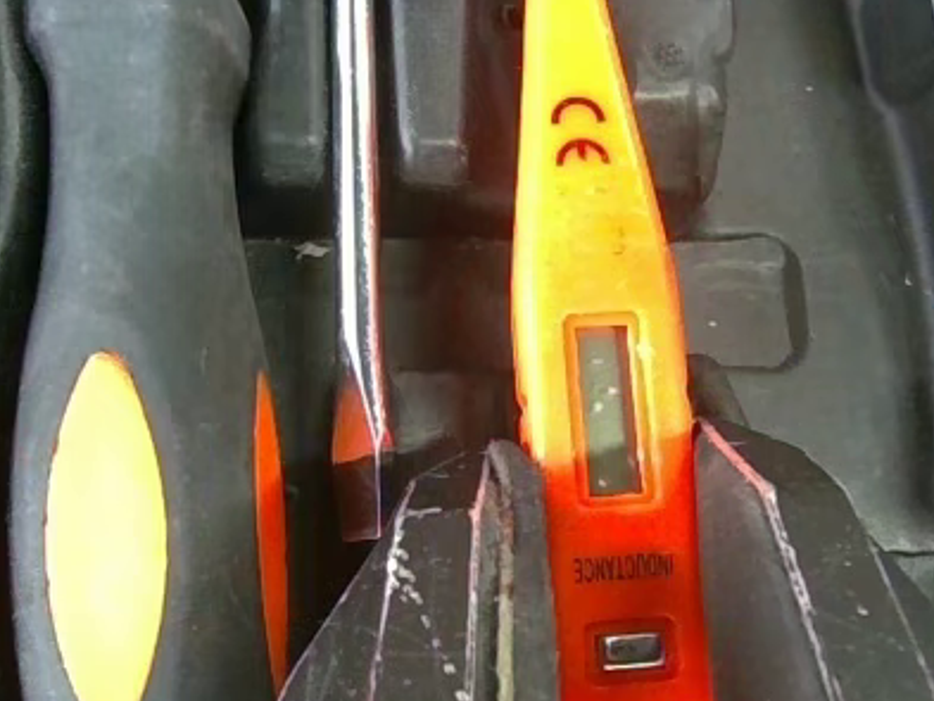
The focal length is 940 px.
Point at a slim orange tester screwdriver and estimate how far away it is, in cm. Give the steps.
Position in the image: (590, 362)
Opposite edges: (519, 377), (684, 361)
Size in the image = √((684 - 519)² + (377 - 361)²) = 166 px
True size ≈ 1.6 cm
Depth = focal length × true size / size in the image = 940 × 1.6 / 166 = 9.1 cm
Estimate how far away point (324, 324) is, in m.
0.113
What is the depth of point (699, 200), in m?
0.116
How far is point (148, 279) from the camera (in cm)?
8.7
